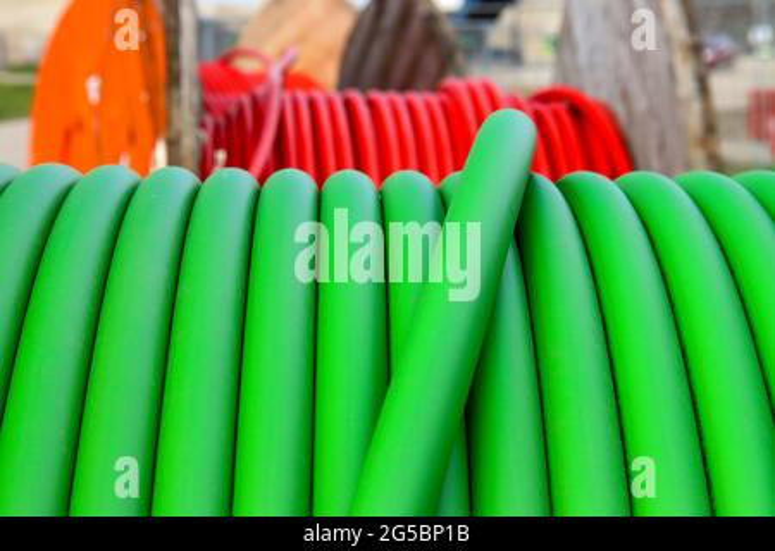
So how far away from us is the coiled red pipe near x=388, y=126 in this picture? I'd say 334.3 centimeters.
